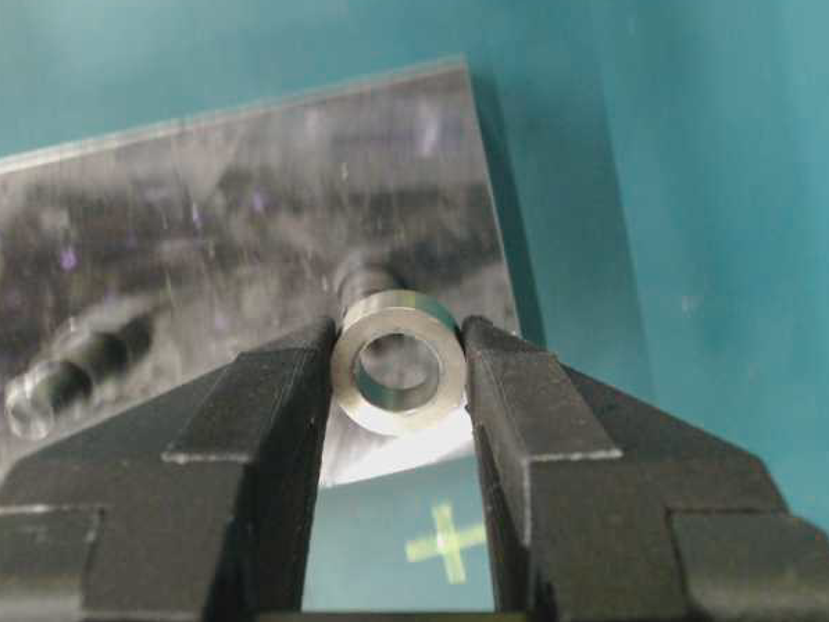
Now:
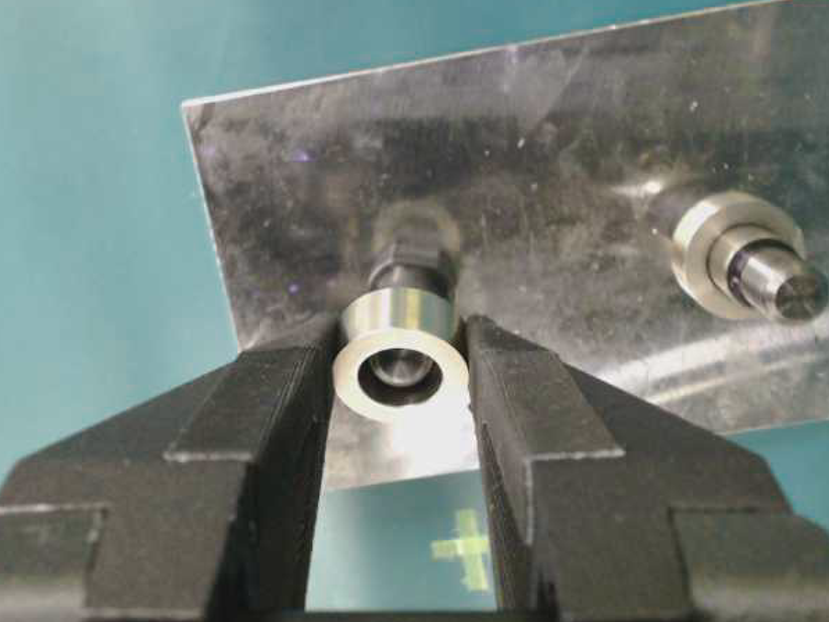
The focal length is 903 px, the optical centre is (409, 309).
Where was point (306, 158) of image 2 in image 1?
out of view
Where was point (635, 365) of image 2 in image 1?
hidden
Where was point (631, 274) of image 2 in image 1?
hidden
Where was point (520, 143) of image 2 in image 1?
[194, 215]
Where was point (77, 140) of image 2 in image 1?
out of view
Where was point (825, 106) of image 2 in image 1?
[459, 166]
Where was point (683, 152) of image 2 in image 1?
[340, 215]
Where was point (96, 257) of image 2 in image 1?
out of view
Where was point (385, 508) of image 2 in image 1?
hidden
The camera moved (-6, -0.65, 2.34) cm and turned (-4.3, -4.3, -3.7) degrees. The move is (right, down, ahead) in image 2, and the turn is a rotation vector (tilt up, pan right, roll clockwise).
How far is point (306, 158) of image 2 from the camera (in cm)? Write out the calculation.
Match in image 1: out of view, so can't triangulate
Depth: about 20.7 cm
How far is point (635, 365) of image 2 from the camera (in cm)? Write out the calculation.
Match in image 1: hidden, so can't triangulate
Depth: about 21.7 cm
